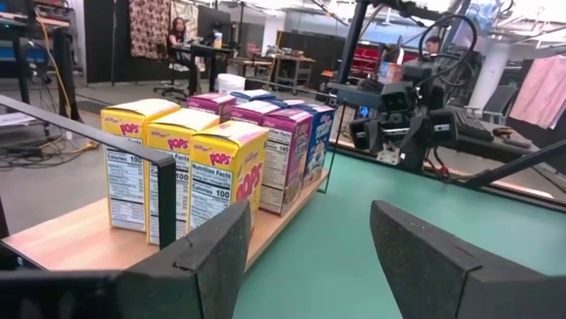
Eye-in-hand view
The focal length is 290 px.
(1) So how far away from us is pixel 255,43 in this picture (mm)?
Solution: Around 4636 millimeters.
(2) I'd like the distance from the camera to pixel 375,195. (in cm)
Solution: Around 56.9 centimeters.
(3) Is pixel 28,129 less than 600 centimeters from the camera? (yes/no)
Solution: Yes.
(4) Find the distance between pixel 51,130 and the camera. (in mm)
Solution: Around 2726 millimeters.
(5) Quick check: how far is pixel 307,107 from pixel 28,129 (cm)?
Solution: Around 340.5 centimeters.
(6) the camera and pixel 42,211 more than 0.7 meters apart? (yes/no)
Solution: Yes.
